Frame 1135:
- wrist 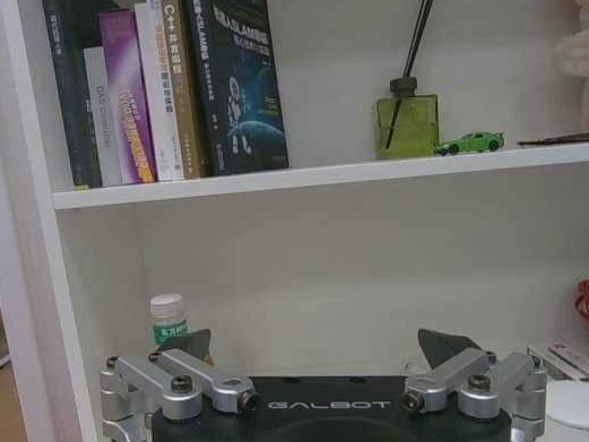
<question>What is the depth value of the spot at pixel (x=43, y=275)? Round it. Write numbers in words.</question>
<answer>Seventy-one centimetres.</answer>
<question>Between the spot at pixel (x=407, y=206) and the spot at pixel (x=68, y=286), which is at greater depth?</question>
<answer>The spot at pixel (x=407, y=206).</answer>
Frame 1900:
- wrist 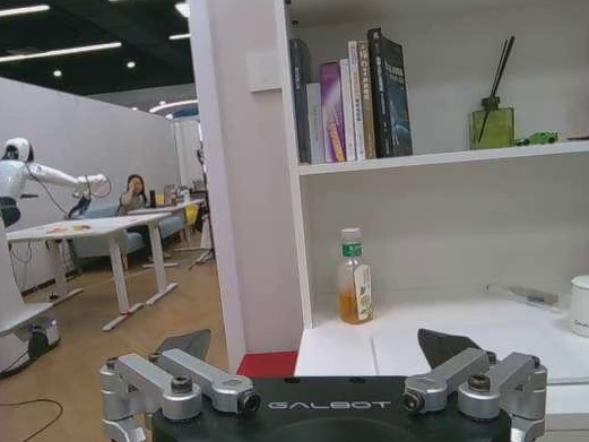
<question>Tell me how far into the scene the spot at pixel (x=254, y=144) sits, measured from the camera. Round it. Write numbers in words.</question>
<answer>One hundred fourteen centimetres.</answer>
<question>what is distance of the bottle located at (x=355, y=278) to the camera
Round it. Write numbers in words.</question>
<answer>Ninety-two centimetres.</answer>
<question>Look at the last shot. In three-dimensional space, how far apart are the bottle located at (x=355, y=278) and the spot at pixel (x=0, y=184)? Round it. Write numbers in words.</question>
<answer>Two hundred seventy-six centimetres.</answer>
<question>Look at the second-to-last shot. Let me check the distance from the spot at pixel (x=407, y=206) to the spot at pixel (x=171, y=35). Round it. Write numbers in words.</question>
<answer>Forty-three centimetres.</answer>
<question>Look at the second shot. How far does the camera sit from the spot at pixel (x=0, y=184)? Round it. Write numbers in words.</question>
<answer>Two hundred eighty-one centimetres.</answer>
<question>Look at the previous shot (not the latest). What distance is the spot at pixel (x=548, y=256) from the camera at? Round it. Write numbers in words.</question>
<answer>Seventy-three centimetres.</answer>
